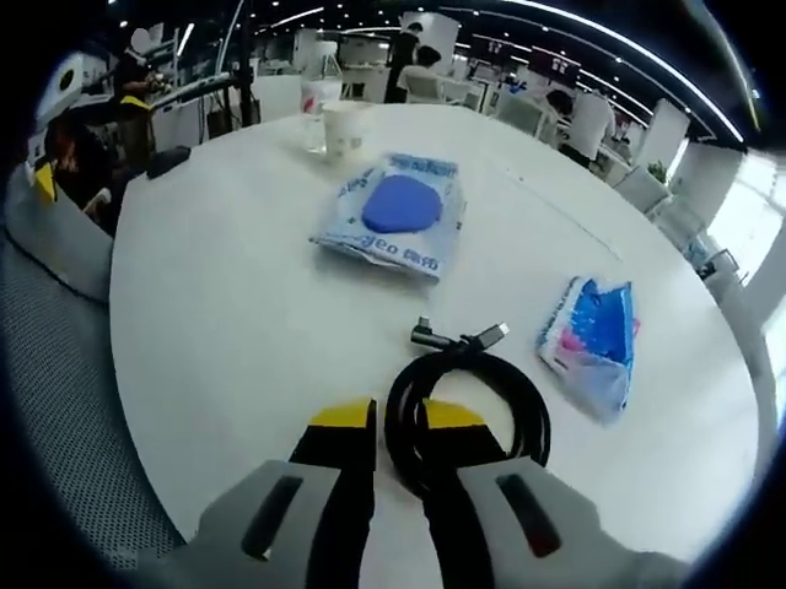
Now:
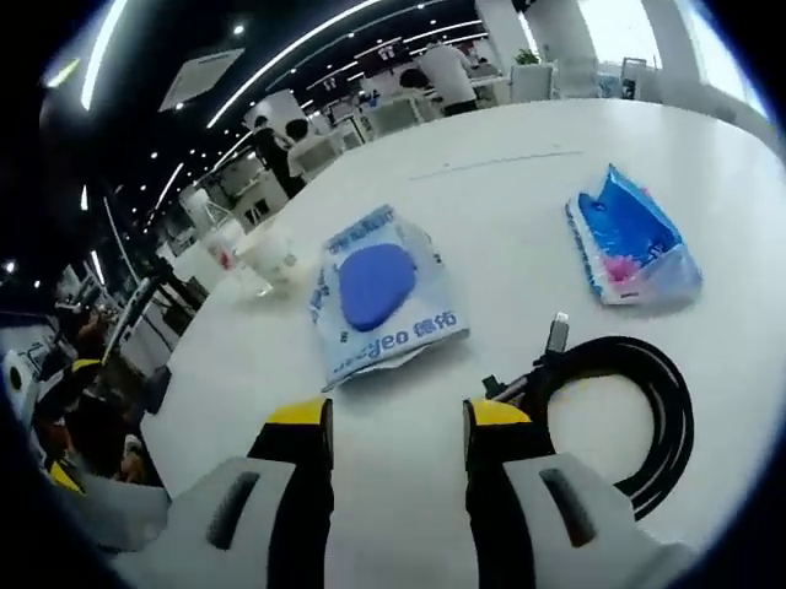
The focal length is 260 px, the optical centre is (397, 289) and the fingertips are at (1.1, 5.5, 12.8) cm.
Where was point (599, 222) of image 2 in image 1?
[586, 307]
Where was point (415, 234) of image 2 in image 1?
[457, 199]
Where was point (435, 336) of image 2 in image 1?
[414, 266]
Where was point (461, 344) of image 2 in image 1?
[426, 287]
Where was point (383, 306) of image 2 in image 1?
[394, 223]
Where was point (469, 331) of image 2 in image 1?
[438, 283]
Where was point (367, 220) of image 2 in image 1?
[433, 163]
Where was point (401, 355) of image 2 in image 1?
[382, 259]
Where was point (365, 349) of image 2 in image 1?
[362, 236]
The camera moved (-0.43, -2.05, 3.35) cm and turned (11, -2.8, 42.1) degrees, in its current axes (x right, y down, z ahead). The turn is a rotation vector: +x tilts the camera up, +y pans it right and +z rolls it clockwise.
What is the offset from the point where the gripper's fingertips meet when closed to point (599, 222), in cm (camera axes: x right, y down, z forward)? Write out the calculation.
Match in image 1: (586, 307)
Lens distortion: too large to triangulate
Depth ≈ 17.2 cm
Right of the camera ≈ 17.9 cm
Down from the camera ≈ -5.9 cm
From the fingertips = (right, down, depth) − fingertips = (17.9, -5.9, 17.2) − (1.1, 5.5, 12.8) = (16.8, -11.4, 4.4) cm
Is that point where the fingertips would close? no
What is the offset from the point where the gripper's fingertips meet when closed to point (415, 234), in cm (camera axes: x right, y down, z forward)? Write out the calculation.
Match in image 1: (457, 199)
Lens distortion: small
With the camera's turn undone = (457, 199) rotated by (-11, 2.8, -42.1) degrees = (410, 228)
Shift in y = 228 − 234 = -6 px, too small to triangulate
Depth ≈ 26.2 cm
Right of the camera = (x − centre x) × depth / focal length = (415 − 397) × 26.2 / 260 = 1.8 cm
Down from the camera = (y − centre y) × depth / focal length = (234 − 289) × 26.2 / 260 = -5.5 cm
From the fingertips = (right, down, depth) − fingertips = (1.8, -5.5, 26.2) − (1.1, 5.5, 12.8) = (0.7, -11.0, 13.4) cm
Is that point where the fingertips would close? no
